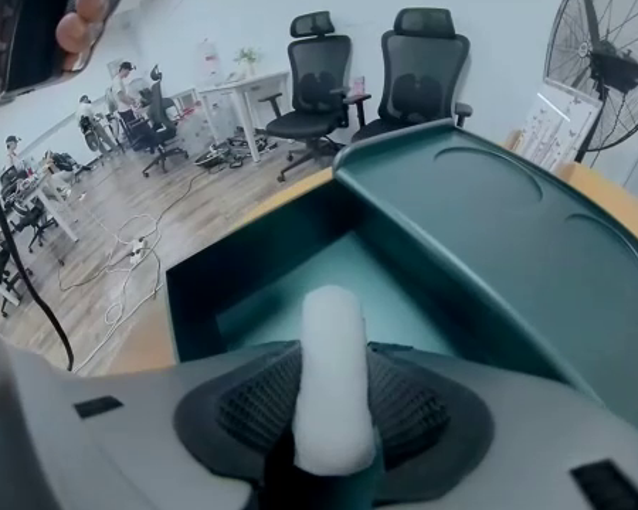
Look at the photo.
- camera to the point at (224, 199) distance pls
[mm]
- 1701 mm
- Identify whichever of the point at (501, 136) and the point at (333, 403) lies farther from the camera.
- The point at (501, 136)
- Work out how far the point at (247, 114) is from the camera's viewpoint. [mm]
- 1796 mm
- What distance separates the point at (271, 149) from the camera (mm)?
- 2251 mm
